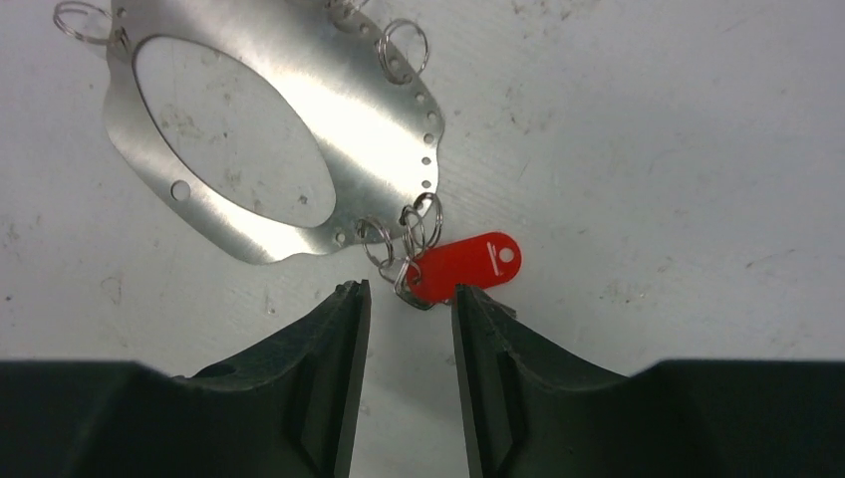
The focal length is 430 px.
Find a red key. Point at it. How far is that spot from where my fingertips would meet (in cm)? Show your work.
Where the fingertips would meet: at (410, 291), depth ≈ 14.9 cm
Red key: at (479, 261), depth ≈ 18.2 cm
Ahead = object depth - fingertip depth = 18.2 - 14.9 = 3.3 cm
Right of the fingertips ≈ 2.8 cm
Down from the fingertips ≈ -0.9 cm
Total distance = sqrt(ahead^2 + right^2 + down^2) = sqrt(3.3^2 + 2.8^2 + (-0.9)^2) = 4.4 cm
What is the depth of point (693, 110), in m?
0.181
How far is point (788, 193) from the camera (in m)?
0.180
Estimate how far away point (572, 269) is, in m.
0.183
